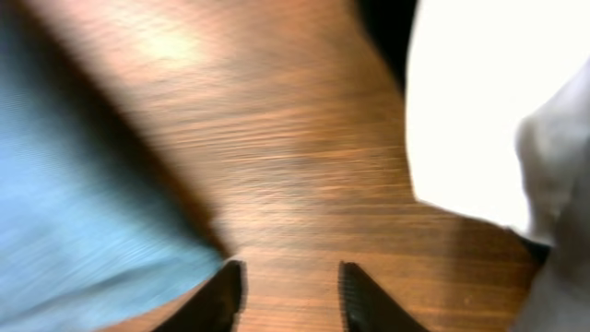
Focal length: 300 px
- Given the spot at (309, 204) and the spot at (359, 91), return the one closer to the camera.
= spot at (359, 91)
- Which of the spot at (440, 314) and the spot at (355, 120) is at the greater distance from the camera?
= spot at (440, 314)
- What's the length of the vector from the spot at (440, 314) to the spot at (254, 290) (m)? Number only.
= 0.090
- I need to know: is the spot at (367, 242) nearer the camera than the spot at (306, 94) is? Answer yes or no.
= No.
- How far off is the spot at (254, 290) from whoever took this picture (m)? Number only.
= 0.159
